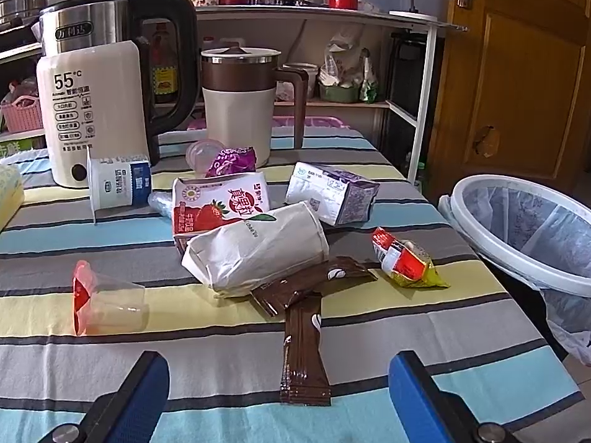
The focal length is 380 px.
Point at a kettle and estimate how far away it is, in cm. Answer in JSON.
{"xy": [113, 69], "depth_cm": 34.6}
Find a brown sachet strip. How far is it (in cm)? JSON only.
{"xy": [304, 349], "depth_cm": 21.0}
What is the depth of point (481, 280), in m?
0.278
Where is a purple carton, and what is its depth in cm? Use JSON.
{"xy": [336, 197], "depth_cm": 28.9}
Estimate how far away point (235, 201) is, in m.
0.279
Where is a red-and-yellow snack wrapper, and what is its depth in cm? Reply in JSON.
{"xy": [406, 259], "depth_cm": 25.5}
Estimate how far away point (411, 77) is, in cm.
122.2
